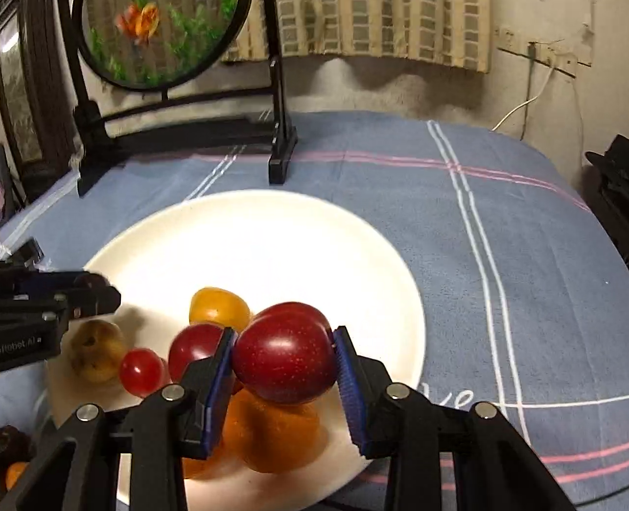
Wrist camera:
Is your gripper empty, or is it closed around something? It is closed around a shiny dark red fruit.
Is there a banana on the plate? No, there is no banana on the plate.
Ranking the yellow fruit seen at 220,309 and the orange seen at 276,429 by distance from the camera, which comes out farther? The yellow fruit, it's more distant.
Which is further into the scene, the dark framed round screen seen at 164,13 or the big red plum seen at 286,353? The dark framed round screen is further.
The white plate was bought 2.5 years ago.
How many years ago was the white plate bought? The white plate was bought 2.5 years ago.
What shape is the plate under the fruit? The plate is round.
